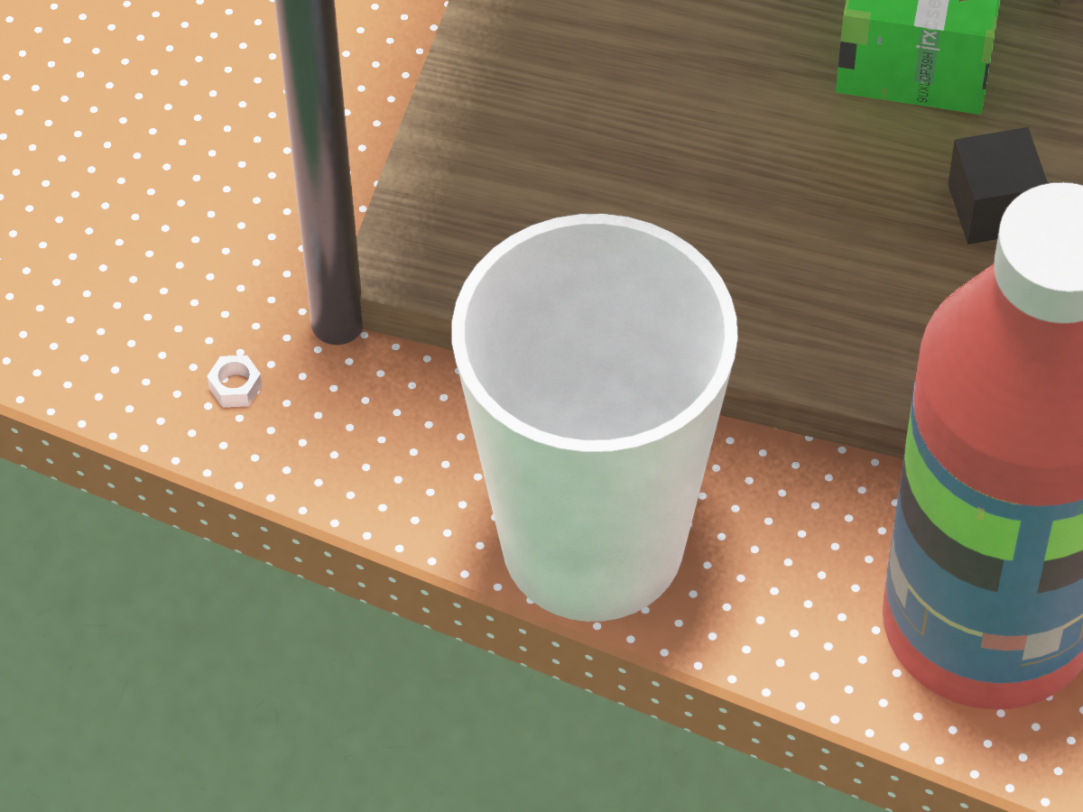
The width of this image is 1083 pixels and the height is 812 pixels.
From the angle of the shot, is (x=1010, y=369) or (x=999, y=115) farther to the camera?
(x=999, y=115)

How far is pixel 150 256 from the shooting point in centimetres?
101.9

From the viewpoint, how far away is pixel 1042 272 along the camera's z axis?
799 millimetres

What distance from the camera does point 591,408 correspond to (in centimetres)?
95.5

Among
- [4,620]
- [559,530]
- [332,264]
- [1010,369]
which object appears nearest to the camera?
[1010,369]

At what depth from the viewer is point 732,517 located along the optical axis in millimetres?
970

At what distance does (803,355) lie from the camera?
3.216 feet

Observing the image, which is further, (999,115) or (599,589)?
(999,115)

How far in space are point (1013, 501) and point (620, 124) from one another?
0.730ft

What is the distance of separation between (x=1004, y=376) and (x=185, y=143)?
0.311m

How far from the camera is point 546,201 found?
3.311 feet

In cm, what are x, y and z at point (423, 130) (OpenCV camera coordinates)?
(-3.4, -8.0, 102.3)

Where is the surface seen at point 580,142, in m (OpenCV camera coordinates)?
(0.011, -0.076, 1.020)

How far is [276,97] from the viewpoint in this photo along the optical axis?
3.442 ft

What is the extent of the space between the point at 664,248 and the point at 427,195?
13.3cm

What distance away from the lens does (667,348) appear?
92.3 centimetres

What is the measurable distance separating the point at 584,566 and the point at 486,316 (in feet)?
0.238

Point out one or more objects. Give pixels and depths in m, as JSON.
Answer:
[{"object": "cube", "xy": [992, 179], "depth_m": 0.986}, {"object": "nut", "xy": [230, 369], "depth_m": 0.994}]
